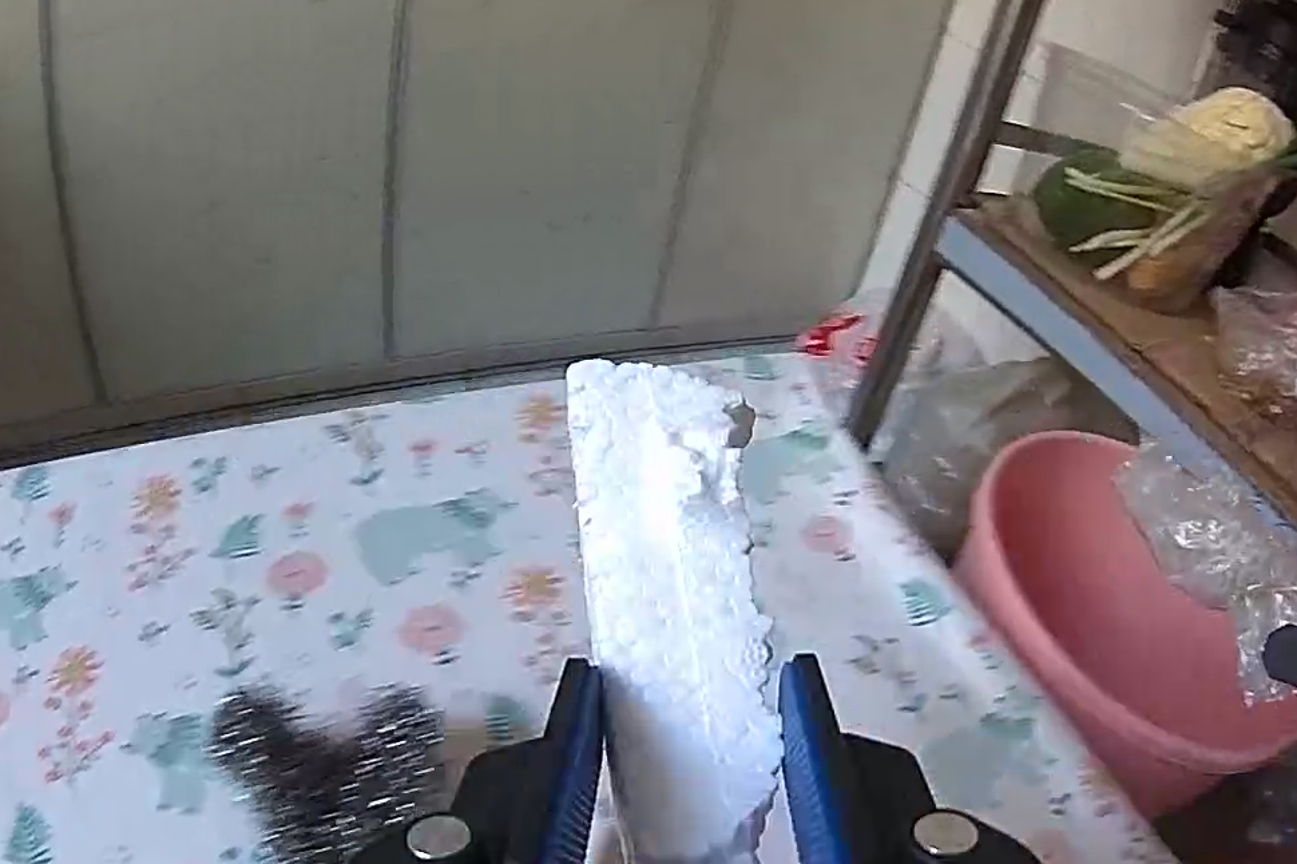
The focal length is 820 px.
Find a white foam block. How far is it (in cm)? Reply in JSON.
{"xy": [675, 599], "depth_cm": 13.4}
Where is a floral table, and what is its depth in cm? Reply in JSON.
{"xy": [34, 639], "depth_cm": 22.9}
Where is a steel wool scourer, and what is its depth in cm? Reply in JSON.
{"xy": [328, 760], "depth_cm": 20.4}
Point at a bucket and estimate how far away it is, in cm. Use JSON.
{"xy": [1077, 586], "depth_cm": 50.5}
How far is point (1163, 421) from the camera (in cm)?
51.0
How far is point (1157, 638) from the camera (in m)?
0.48
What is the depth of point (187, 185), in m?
0.75
